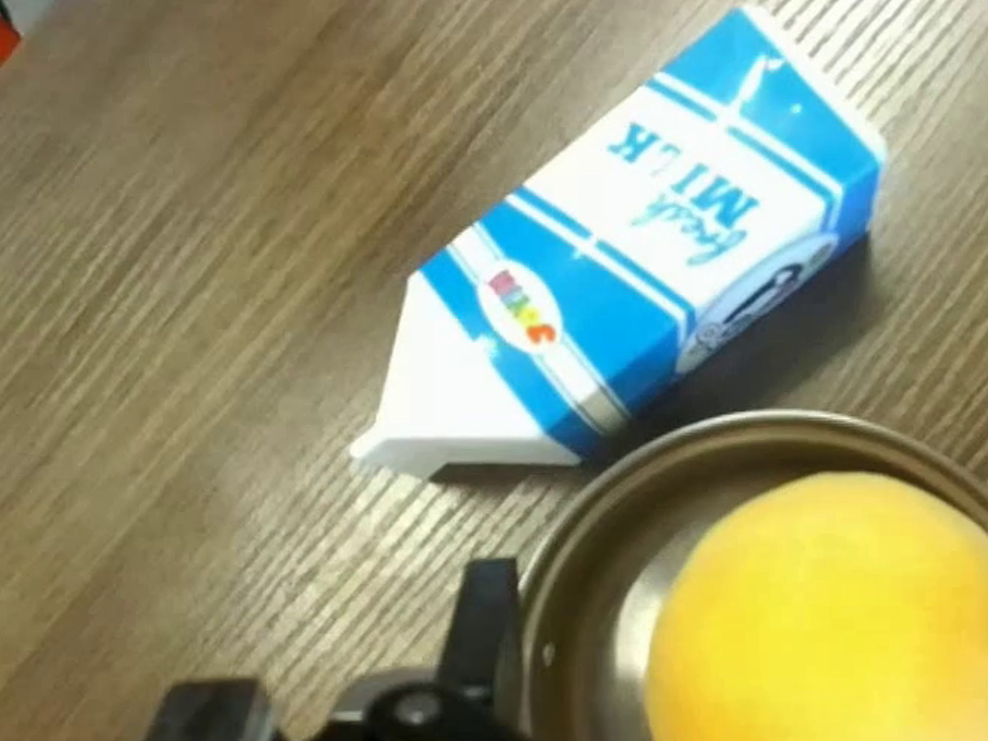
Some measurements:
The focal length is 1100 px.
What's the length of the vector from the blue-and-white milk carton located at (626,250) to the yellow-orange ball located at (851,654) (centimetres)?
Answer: 8 cm.
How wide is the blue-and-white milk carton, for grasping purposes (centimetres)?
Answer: 4 cm.
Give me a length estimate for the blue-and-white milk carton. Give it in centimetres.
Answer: 10 cm.
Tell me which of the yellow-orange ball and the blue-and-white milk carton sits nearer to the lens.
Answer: The yellow-orange ball.
